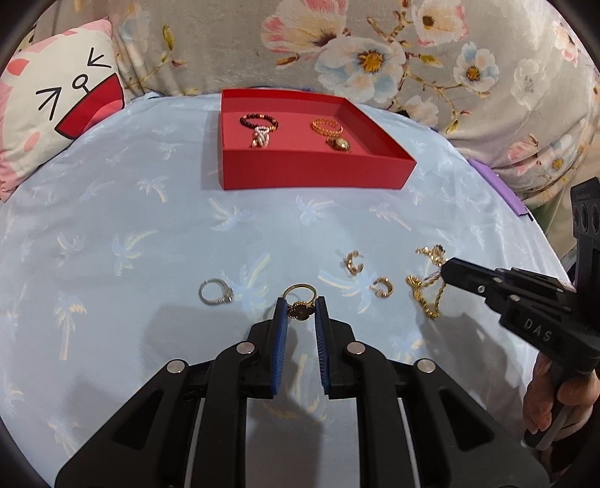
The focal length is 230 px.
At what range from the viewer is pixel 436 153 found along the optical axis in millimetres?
440

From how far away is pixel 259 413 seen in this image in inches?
4.07

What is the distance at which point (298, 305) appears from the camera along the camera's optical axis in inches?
5.02

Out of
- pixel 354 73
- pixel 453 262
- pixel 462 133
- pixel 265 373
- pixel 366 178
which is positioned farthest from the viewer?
pixel 462 133

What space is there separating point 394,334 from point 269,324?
0.107 meters

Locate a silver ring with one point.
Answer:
[215, 293]

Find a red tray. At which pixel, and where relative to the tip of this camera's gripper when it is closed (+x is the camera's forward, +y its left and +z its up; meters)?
(311, 172), offset (0.107, -0.013, 0.110)

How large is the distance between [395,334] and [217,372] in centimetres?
13.6

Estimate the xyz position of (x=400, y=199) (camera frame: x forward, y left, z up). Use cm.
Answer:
(28.2, -13.3, 5.9)

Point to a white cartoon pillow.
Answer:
(53,113)

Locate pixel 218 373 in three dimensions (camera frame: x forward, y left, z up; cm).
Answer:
(6.2, 2.6, -4.1)

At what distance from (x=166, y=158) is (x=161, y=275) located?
0.600ft

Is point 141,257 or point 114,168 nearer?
point 141,257

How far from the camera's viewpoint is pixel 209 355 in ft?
0.395

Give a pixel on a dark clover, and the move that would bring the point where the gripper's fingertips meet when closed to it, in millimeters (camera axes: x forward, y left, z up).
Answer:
[300,311], offset (-4, 0, -3)

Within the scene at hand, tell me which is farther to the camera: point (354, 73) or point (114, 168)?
point (354, 73)

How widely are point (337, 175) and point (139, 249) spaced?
0.213 metres

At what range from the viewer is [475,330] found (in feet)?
0.540

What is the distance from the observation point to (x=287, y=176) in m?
0.233

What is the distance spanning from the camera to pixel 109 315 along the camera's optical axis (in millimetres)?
114

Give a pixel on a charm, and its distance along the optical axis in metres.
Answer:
(340, 144), 0.320 metres

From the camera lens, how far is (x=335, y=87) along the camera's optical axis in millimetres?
478

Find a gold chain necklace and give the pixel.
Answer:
(428, 289)
